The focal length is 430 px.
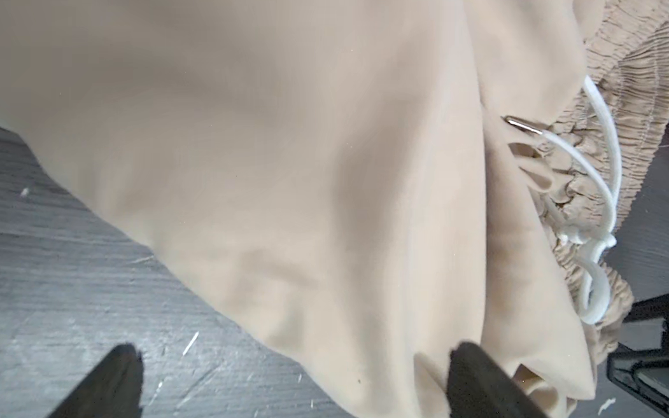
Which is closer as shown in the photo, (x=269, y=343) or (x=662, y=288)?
(x=269, y=343)

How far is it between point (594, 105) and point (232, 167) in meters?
0.222

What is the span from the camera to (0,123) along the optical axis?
0.373 ft

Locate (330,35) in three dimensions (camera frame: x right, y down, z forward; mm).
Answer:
(-1, -54, 135)

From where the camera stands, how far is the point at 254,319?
0.158 meters

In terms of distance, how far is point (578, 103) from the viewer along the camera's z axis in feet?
0.868

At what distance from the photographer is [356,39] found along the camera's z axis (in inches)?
5.49

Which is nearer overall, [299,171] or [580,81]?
[299,171]

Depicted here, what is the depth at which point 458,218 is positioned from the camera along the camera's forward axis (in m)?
0.189

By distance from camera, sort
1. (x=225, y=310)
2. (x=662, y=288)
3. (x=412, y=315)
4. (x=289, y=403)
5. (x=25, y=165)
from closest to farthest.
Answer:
(x=25, y=165), (x=225, y=310), (x=412, y=315), (x=289, y=403), (x=662, y=288)

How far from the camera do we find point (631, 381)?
329mm

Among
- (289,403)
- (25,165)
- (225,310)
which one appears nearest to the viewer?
(25,165)

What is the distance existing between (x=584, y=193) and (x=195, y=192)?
0.260 metres

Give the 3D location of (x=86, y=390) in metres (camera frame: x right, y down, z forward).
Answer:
(-0.045, 0.030, 0.079)

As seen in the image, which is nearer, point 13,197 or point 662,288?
point 13,197

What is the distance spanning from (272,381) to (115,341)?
0.244 feet

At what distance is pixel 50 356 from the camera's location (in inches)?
5.56

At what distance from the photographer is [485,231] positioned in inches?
8.07

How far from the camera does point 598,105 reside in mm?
253

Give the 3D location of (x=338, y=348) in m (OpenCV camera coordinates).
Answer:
(0.001, 0.047, 0.171)

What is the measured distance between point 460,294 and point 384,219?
67 millimetres

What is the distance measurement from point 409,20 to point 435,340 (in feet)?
0.406

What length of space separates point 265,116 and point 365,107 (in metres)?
0.035
